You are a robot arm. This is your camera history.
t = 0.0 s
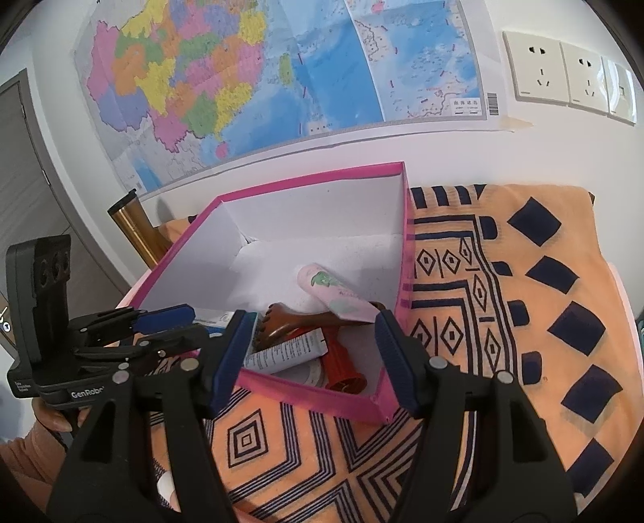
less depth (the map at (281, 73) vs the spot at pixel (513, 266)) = the spot at pixel (513, 266)
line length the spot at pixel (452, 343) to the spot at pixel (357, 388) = 0.098m
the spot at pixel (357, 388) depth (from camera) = 0.185m
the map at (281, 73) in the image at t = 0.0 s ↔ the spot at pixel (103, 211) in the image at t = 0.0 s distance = 1.109m
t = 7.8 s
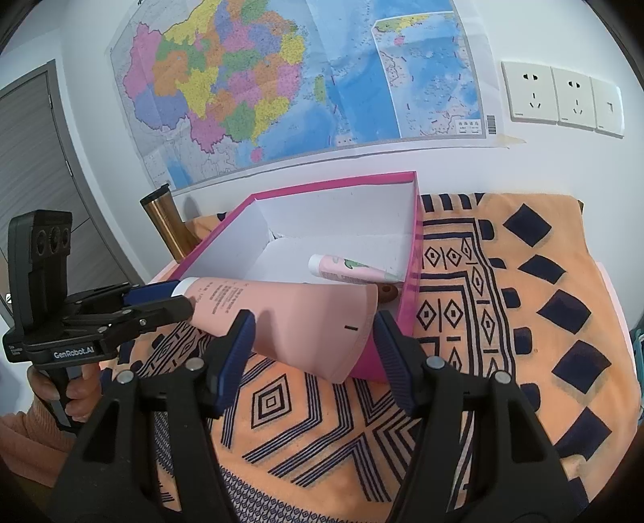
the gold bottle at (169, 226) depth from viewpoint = 0.534m
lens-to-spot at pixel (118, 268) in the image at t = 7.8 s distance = 1.164m
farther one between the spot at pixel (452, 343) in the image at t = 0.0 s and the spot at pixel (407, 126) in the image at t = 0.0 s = the spot at pixel (407, 126) in the image at t = 0.0 s
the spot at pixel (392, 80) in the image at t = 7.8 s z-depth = 0.275m
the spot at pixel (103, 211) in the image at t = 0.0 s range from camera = 0.844m
